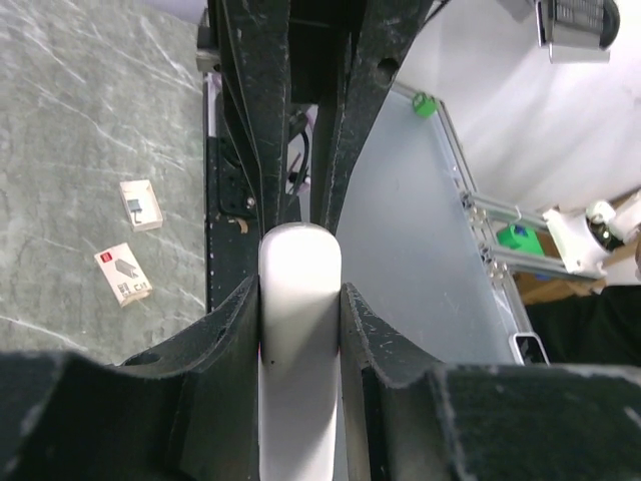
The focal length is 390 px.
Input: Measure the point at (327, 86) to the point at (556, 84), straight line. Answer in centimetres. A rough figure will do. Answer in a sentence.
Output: My estimate is 111 cm.
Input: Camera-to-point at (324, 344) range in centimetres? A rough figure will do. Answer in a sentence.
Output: That's 14 cm.
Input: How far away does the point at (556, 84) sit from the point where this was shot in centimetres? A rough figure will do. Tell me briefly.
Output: Looks like 101 cm.
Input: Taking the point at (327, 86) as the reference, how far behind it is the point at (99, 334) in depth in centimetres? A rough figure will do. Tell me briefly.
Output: By about 19 cm.
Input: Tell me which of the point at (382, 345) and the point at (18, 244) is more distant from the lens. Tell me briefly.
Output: The point at (18, 244), by depth.
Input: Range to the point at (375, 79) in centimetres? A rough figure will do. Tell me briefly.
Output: Depth: 13 cm.
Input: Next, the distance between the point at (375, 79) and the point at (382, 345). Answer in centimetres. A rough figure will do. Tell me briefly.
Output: Roughly 8 cm.
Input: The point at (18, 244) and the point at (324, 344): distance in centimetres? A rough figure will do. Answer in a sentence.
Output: It comes to 34 cm.
